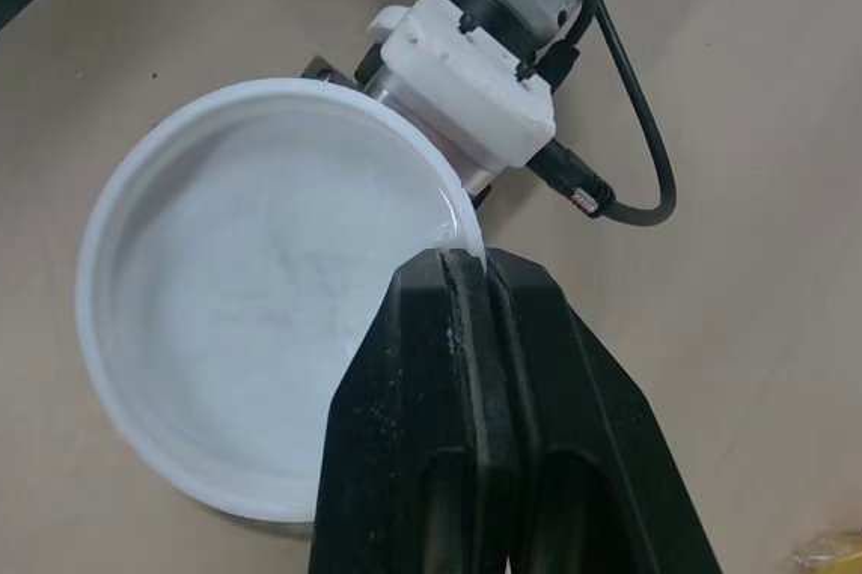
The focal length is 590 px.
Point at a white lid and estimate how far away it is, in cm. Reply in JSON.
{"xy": [264, 350], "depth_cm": 10.2}
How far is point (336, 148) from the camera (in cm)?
10.1
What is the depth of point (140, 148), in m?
0.091
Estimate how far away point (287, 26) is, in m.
0.237
